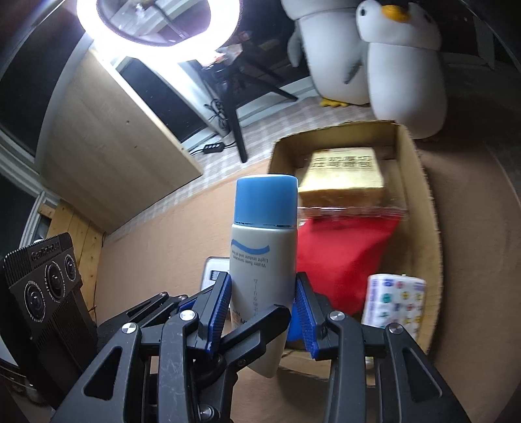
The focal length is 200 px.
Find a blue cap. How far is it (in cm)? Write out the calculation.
Location: (264, 198)
Endpoints: (235, 200), (297, 201)
Size in the image = sqrt((297 - 235)^2 + (201 - 200)^2) = 62 px
True size: about 3.2 cm
Distance from the camera = focal length * true size / size in the image = 200 * 3.2 / 62 = 10.3 cm
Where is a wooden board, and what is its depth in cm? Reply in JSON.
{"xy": [113, 159], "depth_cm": 36.7}
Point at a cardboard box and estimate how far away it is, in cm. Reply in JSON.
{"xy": [413, 253], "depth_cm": 16.1}
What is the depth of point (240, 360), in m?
0.070
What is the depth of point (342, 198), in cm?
16.4
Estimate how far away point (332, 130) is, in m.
0.214
